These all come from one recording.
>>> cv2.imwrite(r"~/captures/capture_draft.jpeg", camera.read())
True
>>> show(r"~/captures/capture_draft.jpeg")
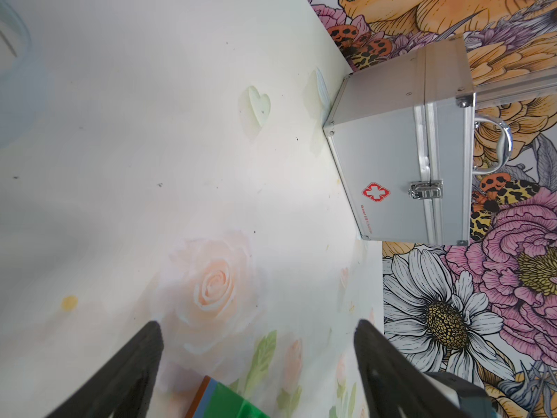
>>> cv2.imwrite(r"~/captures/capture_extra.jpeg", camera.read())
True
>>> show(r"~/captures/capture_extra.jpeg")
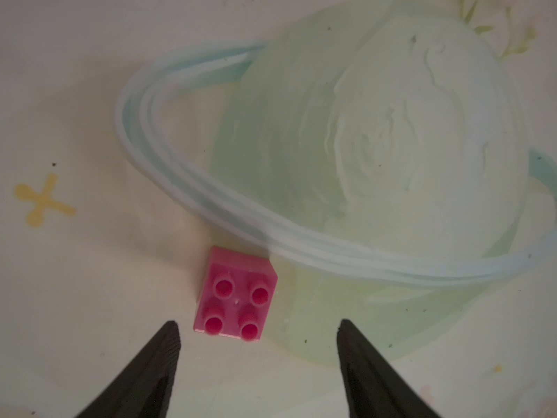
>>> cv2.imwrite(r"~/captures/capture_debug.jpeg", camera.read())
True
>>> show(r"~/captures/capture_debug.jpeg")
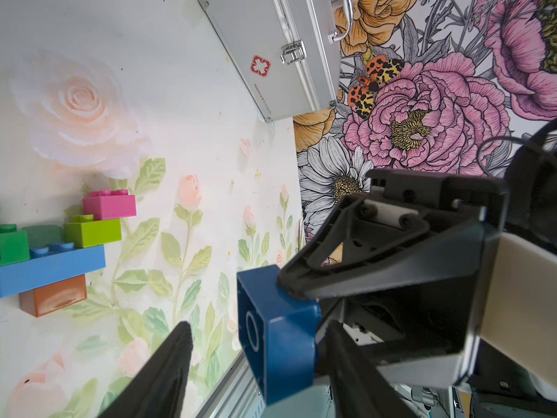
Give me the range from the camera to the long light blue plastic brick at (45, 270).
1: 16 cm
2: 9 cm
1
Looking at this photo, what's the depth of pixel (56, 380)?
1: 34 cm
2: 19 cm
2
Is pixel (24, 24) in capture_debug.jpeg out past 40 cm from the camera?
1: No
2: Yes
1
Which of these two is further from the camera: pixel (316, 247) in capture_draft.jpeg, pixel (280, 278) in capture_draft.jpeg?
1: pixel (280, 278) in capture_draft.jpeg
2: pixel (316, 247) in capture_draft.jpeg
2
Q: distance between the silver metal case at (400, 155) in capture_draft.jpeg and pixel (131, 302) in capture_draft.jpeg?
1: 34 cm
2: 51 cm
1
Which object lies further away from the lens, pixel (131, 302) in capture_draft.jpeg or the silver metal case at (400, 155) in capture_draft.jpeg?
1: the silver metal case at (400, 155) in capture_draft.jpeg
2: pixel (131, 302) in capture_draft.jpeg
1
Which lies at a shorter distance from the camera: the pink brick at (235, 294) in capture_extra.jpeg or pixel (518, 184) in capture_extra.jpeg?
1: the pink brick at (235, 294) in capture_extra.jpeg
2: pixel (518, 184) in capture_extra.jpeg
1
